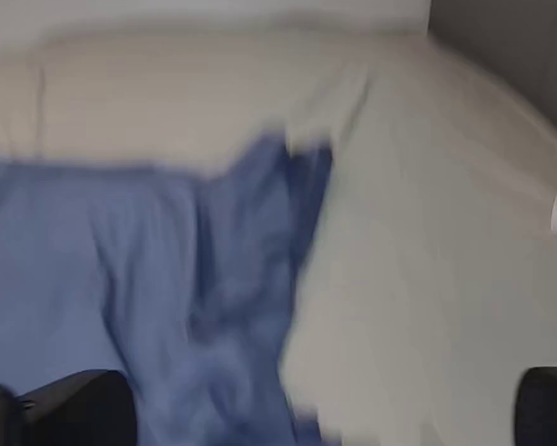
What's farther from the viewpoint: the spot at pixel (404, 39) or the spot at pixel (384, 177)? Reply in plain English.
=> I'd go with the spot at pixel (404, 39).
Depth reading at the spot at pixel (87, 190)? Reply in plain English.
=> Around 46.8 centimeters.
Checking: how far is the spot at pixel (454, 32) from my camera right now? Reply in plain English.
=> Depth: 100.6 centimeters.
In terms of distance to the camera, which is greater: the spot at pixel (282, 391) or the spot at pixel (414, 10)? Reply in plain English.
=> Probably the spot at pixel (414, 10).
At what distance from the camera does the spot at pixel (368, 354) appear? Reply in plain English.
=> The camera is 29.7 centimeters from the spot at pixel (368, 354).
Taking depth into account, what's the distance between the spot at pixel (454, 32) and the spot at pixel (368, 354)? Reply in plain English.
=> My estimate is 116.1 centimeters.
